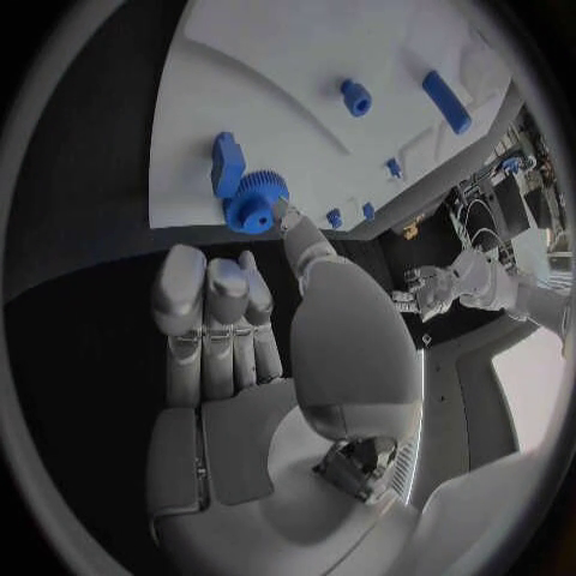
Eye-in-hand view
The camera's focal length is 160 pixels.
What is the depth value of the blue block at [226, 163], in cm? Reply in plain English.
6.7 centimeters.
Distance between the point at [325, 169] and the blue block at [226, 163] please
Use cm. Reply in plain English.
Looks like 10.8 centimeters.
Could you figure out which of the point at [349, 145] and the point at [325, 169] is farther away? Reply in plain English.
That's the point at [325, 169].
Is the point at [384, 253] out past 98 centimeters from the camera? Write 1 for yes and 0 for no.
1
What is the distance between the camera and the point at [365, 205], in cm? Reply in plain English.
I'd estimate 25.5 centimeters.
Using depth, how far is the point at [211, 145] from the point at [330, 145], in cm? Reply in plain English.
Approximately 9.3 centimeters.
i need the depth for the point at [330, 145]
Use cm. Reply in plain English.
Roughly 11.2 centimeters from the viewpoint.
